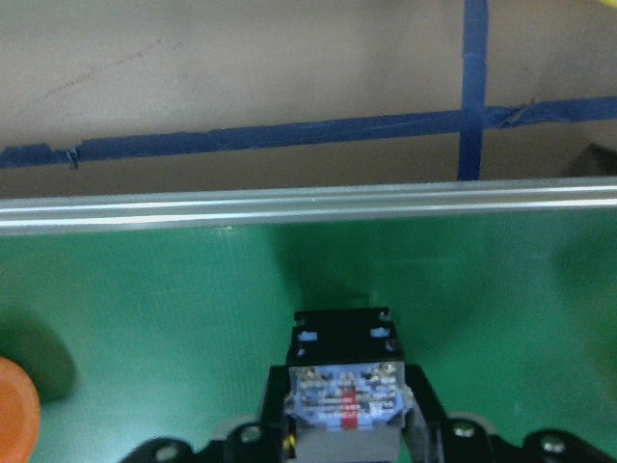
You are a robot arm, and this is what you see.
Measured from the camera, the point at column 593, row 292 is 6 in away.
Along the camera's viewing axis, the point at column 33, row 258 is 6 in out.
The estimated distance from the point at column 33, row 258 to the point at column 60, row 110 is 3 in.
The point at column 227, row 355 appears at a camera distance of 6 in.
In this image, the depth of the point at column 60, row 110 is roughly 8 in.
